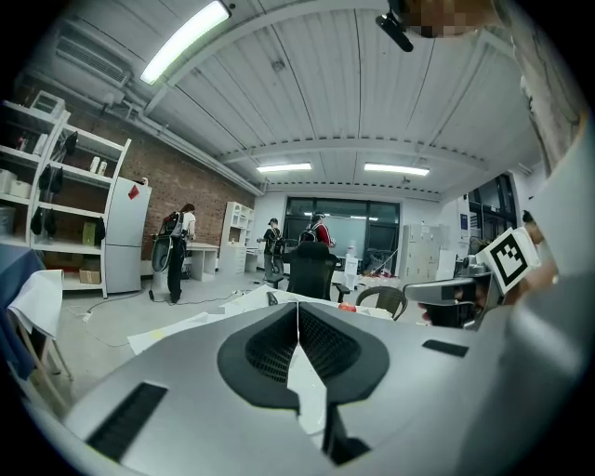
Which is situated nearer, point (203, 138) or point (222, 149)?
point (203, 138)

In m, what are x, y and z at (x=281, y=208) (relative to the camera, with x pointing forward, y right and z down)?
(4.504, -0.482, -0.865)

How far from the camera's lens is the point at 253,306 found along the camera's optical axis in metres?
0.555

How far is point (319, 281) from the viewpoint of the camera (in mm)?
1391

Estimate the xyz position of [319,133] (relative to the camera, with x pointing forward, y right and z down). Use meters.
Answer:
(2.086, 0.401, -1.752)

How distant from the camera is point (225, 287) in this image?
245.1cm

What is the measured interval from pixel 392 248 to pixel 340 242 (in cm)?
162.0

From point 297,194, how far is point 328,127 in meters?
2.589

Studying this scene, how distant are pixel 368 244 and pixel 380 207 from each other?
3.966ft

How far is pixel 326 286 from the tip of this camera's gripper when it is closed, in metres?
1.382

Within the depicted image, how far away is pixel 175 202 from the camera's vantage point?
2.235 meters

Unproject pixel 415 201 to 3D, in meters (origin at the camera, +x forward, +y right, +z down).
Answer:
(3.379, 3.542, -1.011)

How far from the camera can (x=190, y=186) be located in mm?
2492

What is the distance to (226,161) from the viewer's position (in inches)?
114.08

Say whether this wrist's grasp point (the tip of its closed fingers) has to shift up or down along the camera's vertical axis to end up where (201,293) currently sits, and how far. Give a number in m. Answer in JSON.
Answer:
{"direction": "down", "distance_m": 0.908}

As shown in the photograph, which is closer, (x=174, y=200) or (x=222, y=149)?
(x=174, y=200)

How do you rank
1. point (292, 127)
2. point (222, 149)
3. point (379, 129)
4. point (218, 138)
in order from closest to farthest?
point (379, 129)
point (292, 127)
point (218, 138)
point (222, 149)

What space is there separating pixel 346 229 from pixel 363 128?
287.9 cm

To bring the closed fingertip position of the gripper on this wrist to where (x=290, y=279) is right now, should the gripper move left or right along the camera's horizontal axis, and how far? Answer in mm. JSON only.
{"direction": "left", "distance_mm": 66}

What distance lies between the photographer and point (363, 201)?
161.88 inches

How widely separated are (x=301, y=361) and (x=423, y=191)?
500.9cm

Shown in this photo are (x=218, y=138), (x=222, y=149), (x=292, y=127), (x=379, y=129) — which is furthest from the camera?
(x=222, y=149)

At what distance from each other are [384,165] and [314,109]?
1.501 meters

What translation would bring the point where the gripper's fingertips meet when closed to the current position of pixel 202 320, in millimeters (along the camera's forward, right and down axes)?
(259, -317, 228)

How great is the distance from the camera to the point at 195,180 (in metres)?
2.595

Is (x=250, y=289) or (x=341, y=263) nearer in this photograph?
(x=250, y=289)

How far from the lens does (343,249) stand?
4145mm
